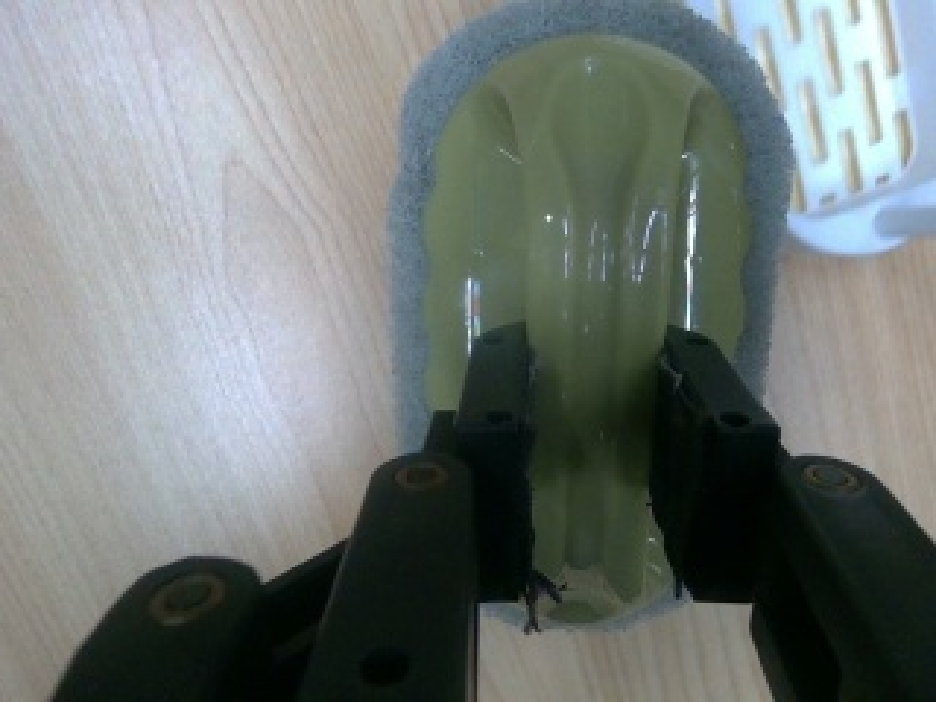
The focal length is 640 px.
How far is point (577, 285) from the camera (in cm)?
9.3
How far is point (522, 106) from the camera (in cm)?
9.2
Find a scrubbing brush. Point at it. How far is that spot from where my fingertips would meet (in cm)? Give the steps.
Where the fingertips would meet: at (575, 387), depth: about 11.2 cm
Scrubbing brush: at (589, 203), depth: about 9.2 cm
Ahead = object depth - fingertip depth = 9.2 - 11.2 = -2.0 cm
Right of the fingertips: about 0.0 cm
Down from the fingertips: about -2.8 cm
Total distance = sqrt(ahead^2 + right^2 + down^2) = sqrt((-2.0)^2 + 0.0^2 + (-2.8)^2) = 3.4 cm
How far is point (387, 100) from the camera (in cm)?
16.3
